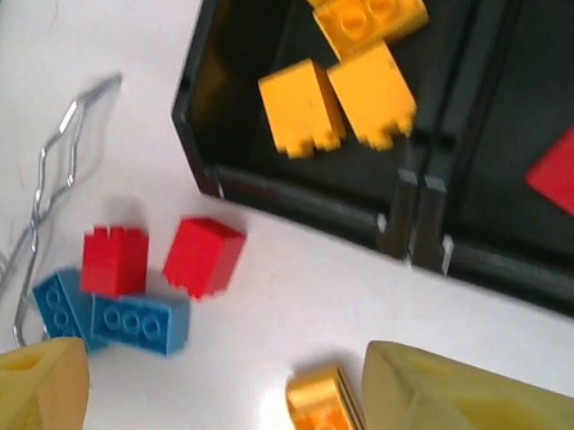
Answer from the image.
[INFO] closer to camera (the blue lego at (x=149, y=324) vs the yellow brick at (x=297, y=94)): The yellow brick
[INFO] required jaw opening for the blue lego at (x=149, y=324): 3.5 cm
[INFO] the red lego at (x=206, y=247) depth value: 29.3 cm
